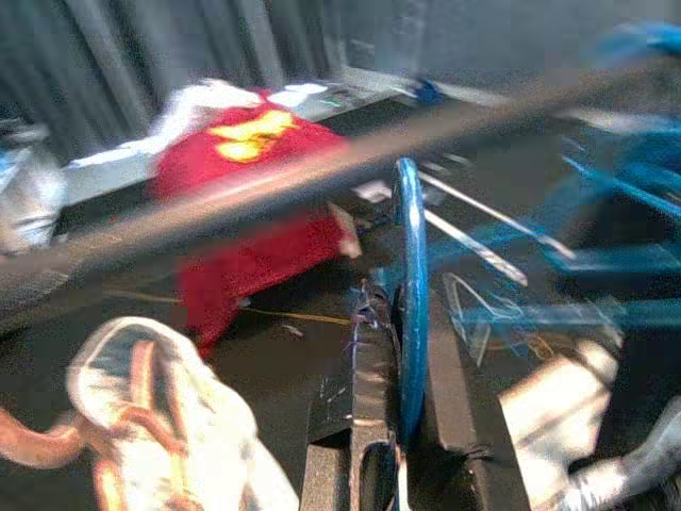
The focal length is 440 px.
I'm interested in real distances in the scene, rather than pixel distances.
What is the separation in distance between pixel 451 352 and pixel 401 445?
1.7 centimetres

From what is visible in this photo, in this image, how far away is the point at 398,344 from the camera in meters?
0.079

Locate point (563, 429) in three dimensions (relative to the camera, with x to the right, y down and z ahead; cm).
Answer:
(46.5, 36.8, 91.7)

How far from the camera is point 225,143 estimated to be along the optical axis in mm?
1302

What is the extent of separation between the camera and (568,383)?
0.982m

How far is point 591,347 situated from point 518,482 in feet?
3.736

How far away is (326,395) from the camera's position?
0.071 m

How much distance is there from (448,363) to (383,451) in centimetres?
1.7

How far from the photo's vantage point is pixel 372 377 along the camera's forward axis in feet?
0.232

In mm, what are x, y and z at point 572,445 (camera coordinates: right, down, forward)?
(476, 393, 898)

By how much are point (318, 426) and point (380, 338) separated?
0.062 ft

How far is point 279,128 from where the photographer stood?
1.280 meters

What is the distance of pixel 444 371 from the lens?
69 millimetres

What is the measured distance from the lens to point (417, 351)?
2.53 inches

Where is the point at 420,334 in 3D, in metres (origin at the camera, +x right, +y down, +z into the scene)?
(0.011, 0.011, 0.063)

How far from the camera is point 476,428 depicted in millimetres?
63
